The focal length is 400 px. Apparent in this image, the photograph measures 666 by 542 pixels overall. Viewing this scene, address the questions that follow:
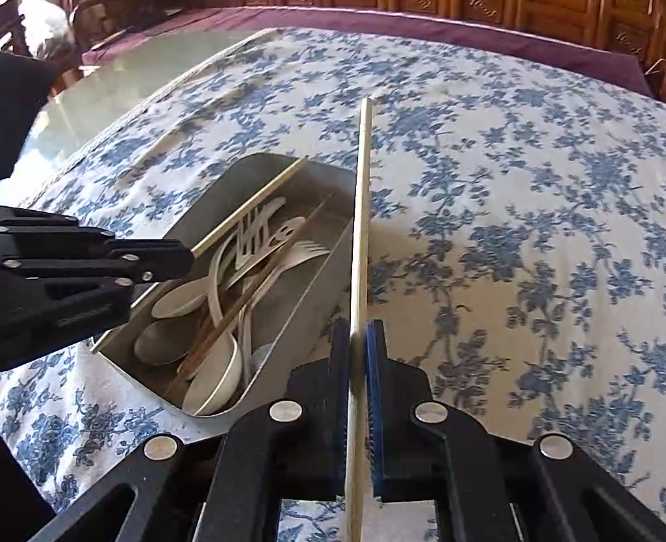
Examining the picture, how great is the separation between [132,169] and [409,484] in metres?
0.47

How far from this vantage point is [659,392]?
0.676ft

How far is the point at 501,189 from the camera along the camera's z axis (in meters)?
0.35

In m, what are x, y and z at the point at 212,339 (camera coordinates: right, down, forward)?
(-0.079, 0.045, 0.252)

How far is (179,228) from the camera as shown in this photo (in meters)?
0.28

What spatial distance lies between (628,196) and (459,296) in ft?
0.79

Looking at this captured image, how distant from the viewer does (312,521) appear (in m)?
0.20

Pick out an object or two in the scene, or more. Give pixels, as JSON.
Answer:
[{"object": "grey metal tray", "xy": [308, 291]}, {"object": "bare glass strip", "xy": [145, 69]}]

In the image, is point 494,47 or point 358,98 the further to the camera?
point 494,47

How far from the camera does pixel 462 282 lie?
0.29 m

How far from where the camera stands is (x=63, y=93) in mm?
698

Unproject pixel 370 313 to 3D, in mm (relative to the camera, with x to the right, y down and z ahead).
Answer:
(27, 31, 283)

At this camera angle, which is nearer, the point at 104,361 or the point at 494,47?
the point at 104,361

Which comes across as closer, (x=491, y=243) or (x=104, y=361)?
(x=104, y=361)

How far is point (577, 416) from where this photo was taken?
21.2cm

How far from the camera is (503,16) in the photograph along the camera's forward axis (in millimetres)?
994

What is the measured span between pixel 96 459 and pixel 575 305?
0.37 metres

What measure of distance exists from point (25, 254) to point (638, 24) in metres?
1.43
